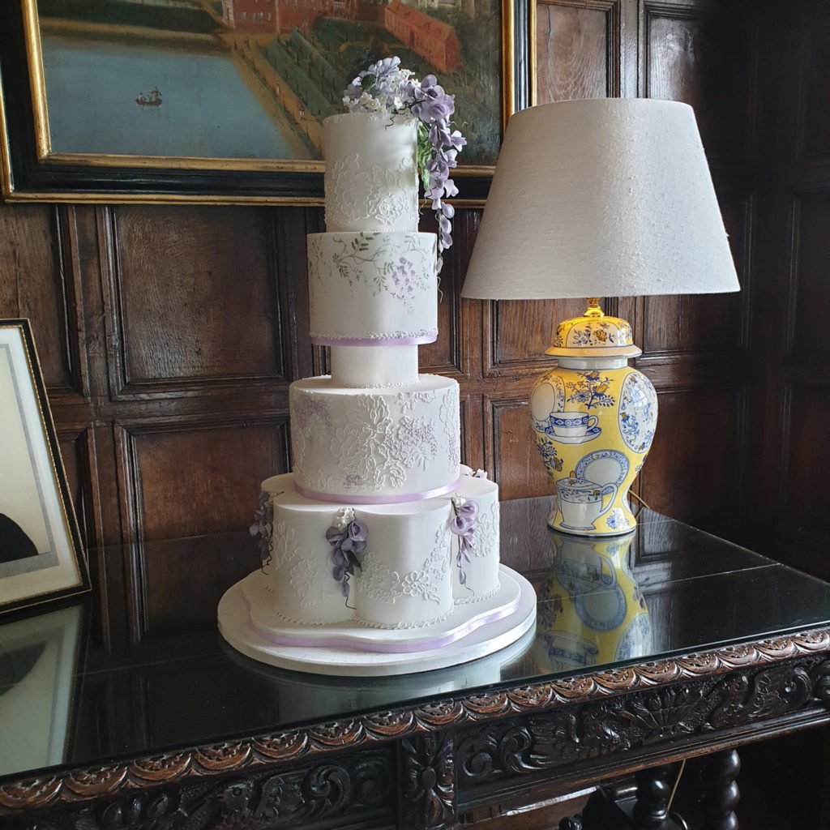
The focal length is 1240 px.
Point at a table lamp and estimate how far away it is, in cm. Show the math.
Pixel: (597, 247)
Edge pixels: (588, 532), (608, 101)
Apparent span = sqrt((608 - 588)^2 + (532 - 101)^2) = 431 px
Actual span: about 61.1 cm
Depth = focal length * actual span / apparent span = 1240 * 61.1 / 431 = 175.8 cm
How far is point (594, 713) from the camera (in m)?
1.486
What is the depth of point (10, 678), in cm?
148.0
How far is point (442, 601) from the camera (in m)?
1.538
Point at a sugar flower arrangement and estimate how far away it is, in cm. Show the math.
Pixel: (430, 127)
Edge pixels: (381, 61), (451, 243)
Apparent span = sqrt((451 - 381)^2 + (243 - 61)^2) = 195 px
Actual span: about 24.7 cm
Depth = focal length * actual span / apparent span = 1240 * 24.7 / 195 = 157.1 cm
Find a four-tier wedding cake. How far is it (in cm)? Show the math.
Pixel: (378, 442)
Edge pixels: (374, 662), (407, 73)
Apparent span = sqrt((407 - 374)^2 + (662 - 73)^2) = 590 px
Actual span: about 73.6 cm
Depth = focal length * actual span / apparent span = 1240 * 73.6 / 590 = 154.7 cm
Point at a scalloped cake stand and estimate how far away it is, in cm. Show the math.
Pixel: (375, 643)
Edge pixels: (223, 635), (532, 625)
Apparent span = sqrt((532 - 223)^2 + (635 - 625)^2) = 309 px
Actual span: about 37.5 cm
Depth = focal length * actual span / apparent span = 1240 * 37.5 / 309 = 150.5 cm
